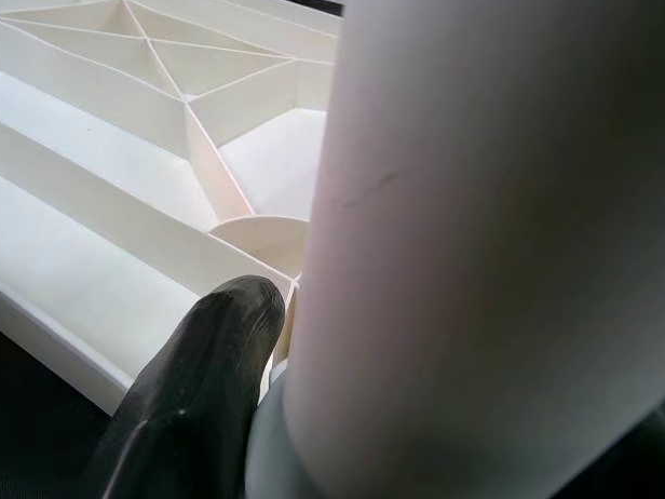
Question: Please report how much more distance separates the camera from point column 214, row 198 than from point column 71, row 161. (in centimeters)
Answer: Roughly 3.7 centimetres farther from the camera.

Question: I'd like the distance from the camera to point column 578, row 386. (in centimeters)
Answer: Somewhere near 6.3 centimetres.

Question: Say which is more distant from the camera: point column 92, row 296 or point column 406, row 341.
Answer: Point column 92, row 296 is the more distant one.

